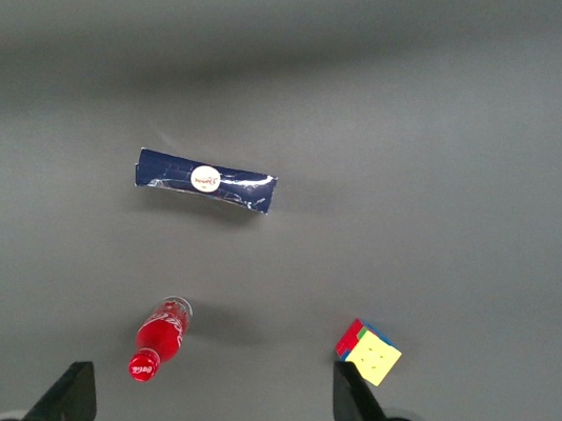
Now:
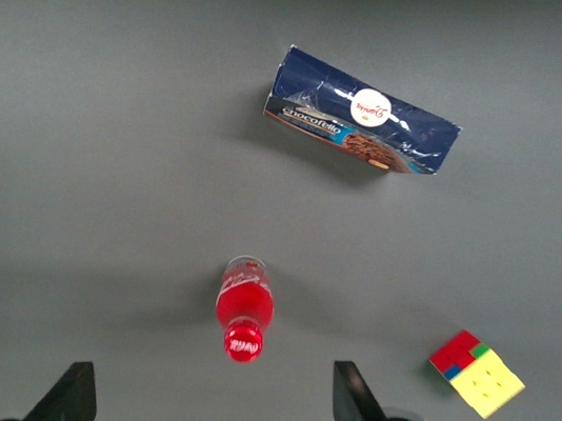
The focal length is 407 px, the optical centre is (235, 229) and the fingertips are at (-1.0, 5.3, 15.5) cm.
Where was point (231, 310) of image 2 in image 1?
[141, 344]
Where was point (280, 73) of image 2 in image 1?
[137, 169]
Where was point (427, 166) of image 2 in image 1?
[259, 210]
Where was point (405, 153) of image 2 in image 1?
[241, 204]
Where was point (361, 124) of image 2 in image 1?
[203, 191]
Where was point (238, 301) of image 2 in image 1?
[145, 336]
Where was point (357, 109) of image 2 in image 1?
[196, 182]
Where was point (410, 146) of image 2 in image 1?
[242, 199]
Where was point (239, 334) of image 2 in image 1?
[138, 361]
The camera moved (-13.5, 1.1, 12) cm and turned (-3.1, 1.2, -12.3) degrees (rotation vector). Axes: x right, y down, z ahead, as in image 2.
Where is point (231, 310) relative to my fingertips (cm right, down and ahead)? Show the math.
Match in image 1: (141, 344)
Lens distortion: small
Corrected for the turn = (141, 344) rotated by (3.1, -1.2, 12.3) degrees = (113, 298)
Disparity in x = 113 - 231 = -118 px
Pixels from centre = 113 - 235 = -122 px
Depth = (focal length * move right - pixels from centre * move ahead) / disparity = (407 * (-13.5) - (-122) * 12) / (-118) = (-5494.5 - (-1464)) / (-118) = -4030.5 / (-118) = 34.2 cm
Right of the camera = (x - centre x) * depth / focal length = (231 - 235) * 34.2 / 407 = -0.3 cm
Down from the camera = (y - centre y) * depth / focal length = (310 - 229) * 34.2 / 407 = 6.8 cm
From the fingertips = (right, down, depth) - fingertips = (-0.3, 6.8, 34.2) - (-1.0, 5.3, 15.5) = (0.7, 1.5, 18.7) cm
Is that point where the fingertips would close? no
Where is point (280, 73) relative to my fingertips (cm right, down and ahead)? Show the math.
Match in image 1: (137, 169)
Lens distortion: small
Corrected for the turn = (137, 169) rotated by (3.1, -1.2, 12.3) degrees = (145, 125)
Disparity in x = 145 - 280 = -135 px
Pixels from centre = 145 - 235 = -90 px
Depth = (focal length * move right - pixels from centre * move ahead) / disparity = (407 * (-13.5) - (-90) * 12) / (-135) = (-5494.5 - (-1080)) / (-135) = -4414.5 / (-135) = 32.7 cm
Right of the camera ~ 3.6 cm
Down from the camera ~ -12.7 cm
From the fingertips = (right, down, depth) - fingertips = (3.6, -12.7, 32.7) - (-1.0, 5.3, 15.5) = (4.6, -18.0, 17.2) cm
Is that point where the fingertips would close? no
